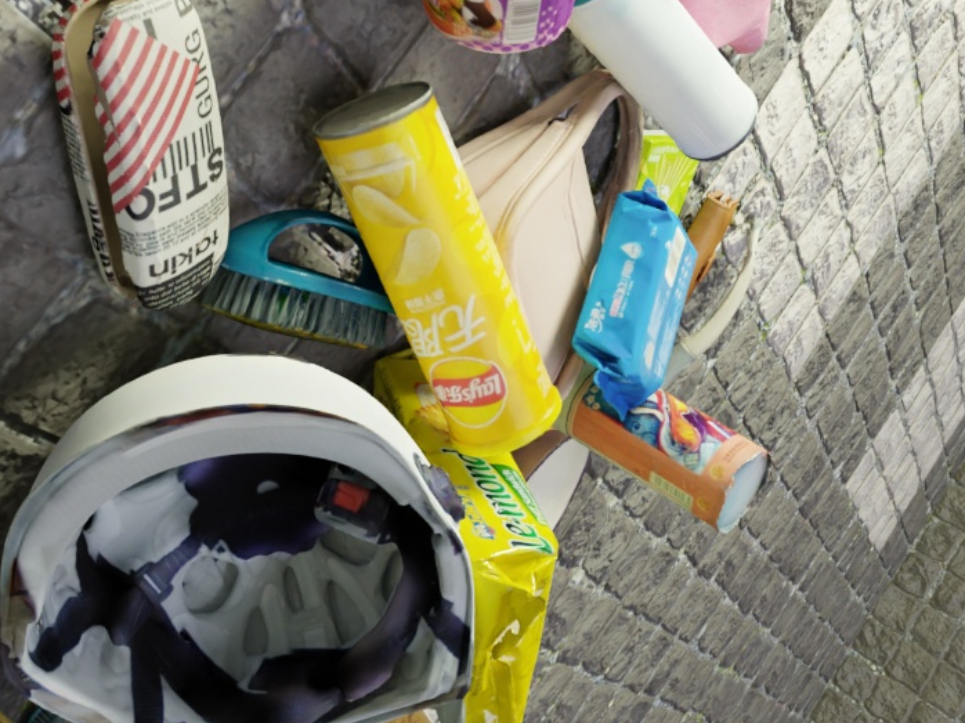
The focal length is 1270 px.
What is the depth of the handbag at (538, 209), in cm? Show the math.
Edges: (469, 140), (568, 385)
True span parallel to the image plane ≈ 18.4 cm
Apparent span = sqrt((568 - 469)^2 + (385 - 140)^2) = 264 px
Distance = focal length * true span / apparent span = 1270 * 18.4 / 264 = 88.5 cm
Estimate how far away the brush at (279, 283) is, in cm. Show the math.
Edges: (199, 298), (388, 298)
True span parallel to the image plane ≈ 10.7 cm
Apparent span = 388 - 199 = 189 px
Distance = focal length * true span / apparent span = 1270 * 10.7 / 189 = 71.9 cm
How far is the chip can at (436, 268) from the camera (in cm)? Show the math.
Edges: (367, 93), (518, 448)
True span parallel to the image plane ≈ 22.1 cm
Apparent span = sqrt((518 - 367)^2 + (448 - 93)^2) = 386 px
Distance = focal length * true span / apparent span = 1270 * 22.1 / 386 = 72.7 cm
